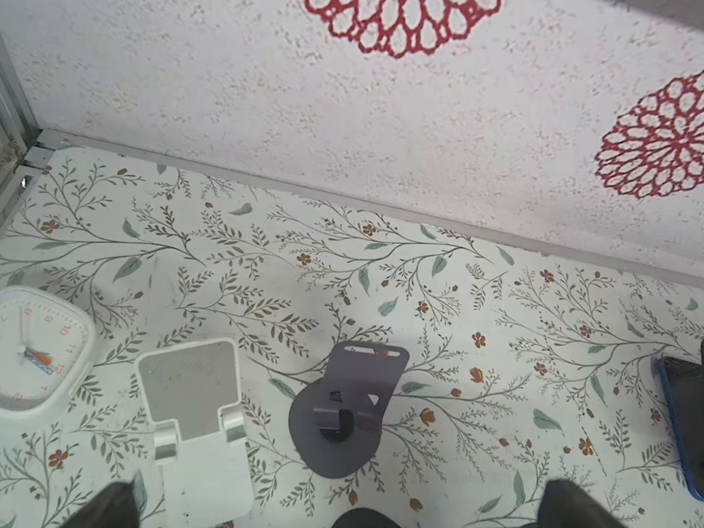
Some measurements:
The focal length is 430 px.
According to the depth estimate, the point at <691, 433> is 44.6 centimeters from the camera.
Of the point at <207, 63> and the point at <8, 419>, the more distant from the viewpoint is the point at <207, 63>.
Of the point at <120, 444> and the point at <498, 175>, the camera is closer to the point at <120, 444>.
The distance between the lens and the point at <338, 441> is 37.9 centimeters.
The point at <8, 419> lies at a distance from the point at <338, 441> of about 26.4 centimeters.
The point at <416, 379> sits 42.6 centimeters from the camera.
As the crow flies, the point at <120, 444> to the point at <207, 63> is 33.4 centimeters.
